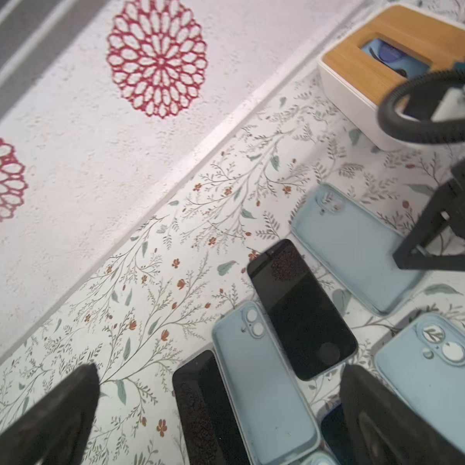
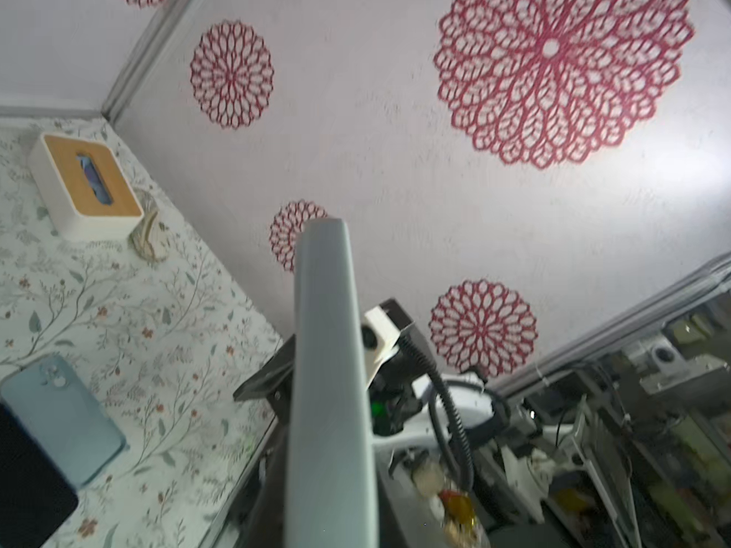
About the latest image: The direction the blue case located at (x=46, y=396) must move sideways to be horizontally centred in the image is right.
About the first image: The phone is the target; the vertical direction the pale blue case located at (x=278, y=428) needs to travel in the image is up.
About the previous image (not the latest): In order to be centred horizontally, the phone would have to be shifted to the left.
